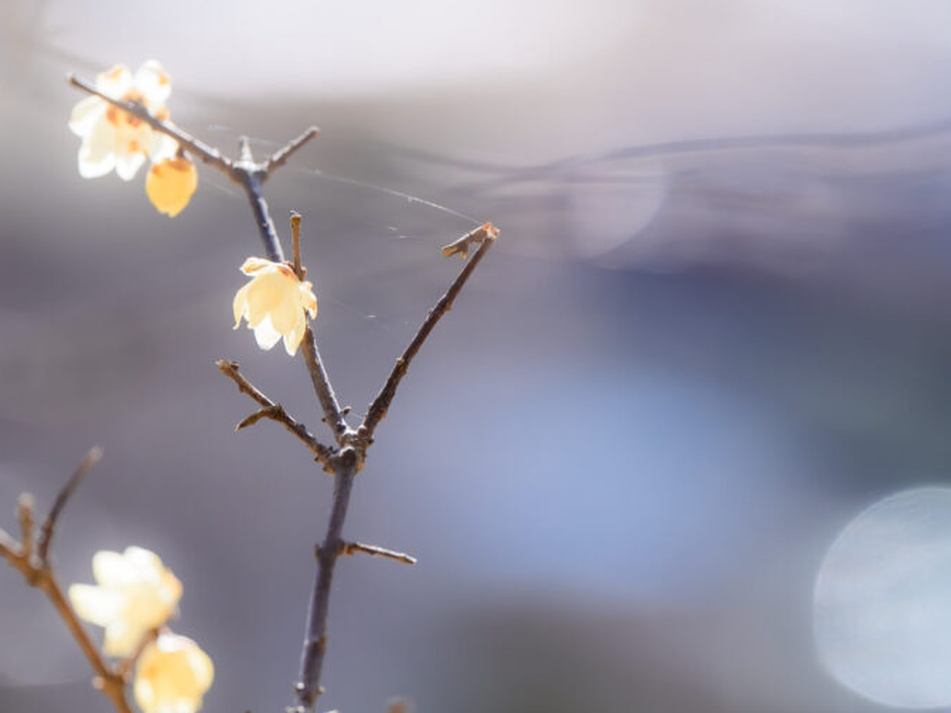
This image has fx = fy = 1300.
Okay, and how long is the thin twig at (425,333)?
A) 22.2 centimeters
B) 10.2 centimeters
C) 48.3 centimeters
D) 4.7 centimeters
D)
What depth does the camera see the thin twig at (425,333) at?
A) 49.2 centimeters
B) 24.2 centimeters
B)
